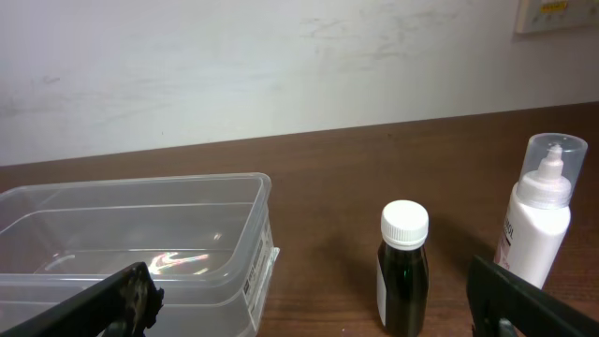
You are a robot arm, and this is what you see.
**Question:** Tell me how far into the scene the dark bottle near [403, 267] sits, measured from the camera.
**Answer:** 20.3 cm

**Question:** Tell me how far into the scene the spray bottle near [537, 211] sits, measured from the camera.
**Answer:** 20.6 cm

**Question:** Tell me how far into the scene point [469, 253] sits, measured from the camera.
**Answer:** 30.6 cm

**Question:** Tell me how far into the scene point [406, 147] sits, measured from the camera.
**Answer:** 51.6 cm

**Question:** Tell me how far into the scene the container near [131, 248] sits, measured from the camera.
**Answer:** 37.3 cm

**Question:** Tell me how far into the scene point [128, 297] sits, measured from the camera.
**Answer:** 7.9 cm

